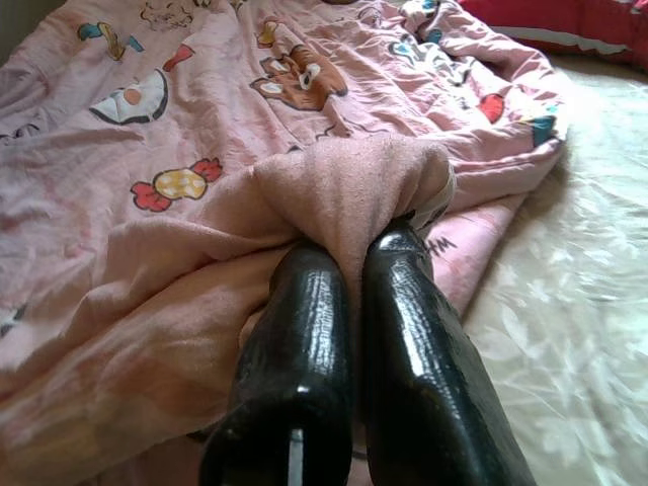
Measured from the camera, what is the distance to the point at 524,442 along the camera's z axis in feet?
1.053

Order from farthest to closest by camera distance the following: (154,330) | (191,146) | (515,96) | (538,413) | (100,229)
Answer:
(515,96) → (191,146) → (100,229) → (538,413) → (154,330)

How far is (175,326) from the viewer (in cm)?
10.3

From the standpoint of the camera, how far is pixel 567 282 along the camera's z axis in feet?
1.468

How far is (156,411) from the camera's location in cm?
11.0

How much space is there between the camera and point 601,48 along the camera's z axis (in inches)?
33.53

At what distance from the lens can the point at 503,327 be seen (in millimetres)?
402

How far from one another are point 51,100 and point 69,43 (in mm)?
184

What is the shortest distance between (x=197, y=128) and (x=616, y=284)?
22.28 inches

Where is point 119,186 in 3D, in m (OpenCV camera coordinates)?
(-0.243, -0.063, 0.492)

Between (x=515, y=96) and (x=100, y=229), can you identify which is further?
(x=515, y=96)

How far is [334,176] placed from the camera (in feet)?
0.281

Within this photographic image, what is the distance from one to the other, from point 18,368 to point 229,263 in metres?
0.120

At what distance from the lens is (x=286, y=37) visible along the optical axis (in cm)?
82.6

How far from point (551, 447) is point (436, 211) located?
319 mm

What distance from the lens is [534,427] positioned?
12.98 inches

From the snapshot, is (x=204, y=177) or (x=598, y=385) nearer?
(x=598, y=385)

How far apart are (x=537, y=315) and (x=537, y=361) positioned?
0.057 metres

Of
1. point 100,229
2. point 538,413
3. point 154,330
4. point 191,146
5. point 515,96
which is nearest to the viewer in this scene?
point 154,330

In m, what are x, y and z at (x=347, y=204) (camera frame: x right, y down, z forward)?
(0.005, -0.007, 0.081)

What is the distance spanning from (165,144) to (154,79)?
0.166 m

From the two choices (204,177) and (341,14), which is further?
(341,14)

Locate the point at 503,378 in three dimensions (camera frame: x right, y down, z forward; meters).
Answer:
(0.165, 0.126, 0.361)
